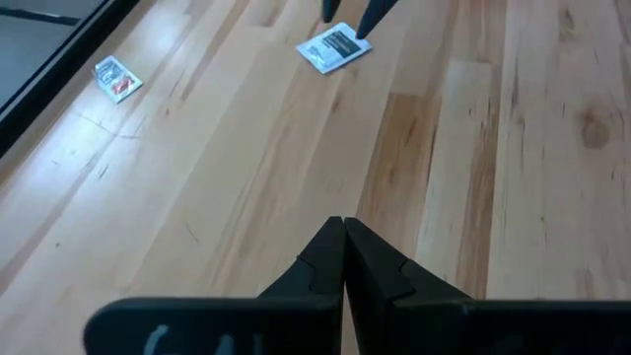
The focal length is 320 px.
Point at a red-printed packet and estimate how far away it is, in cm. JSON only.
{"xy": [119, 83], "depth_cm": 31.8}
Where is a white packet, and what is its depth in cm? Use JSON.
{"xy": [333, 48], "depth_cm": 30.5}
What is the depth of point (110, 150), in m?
0.277
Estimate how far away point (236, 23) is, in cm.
34.4
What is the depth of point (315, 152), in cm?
25.2
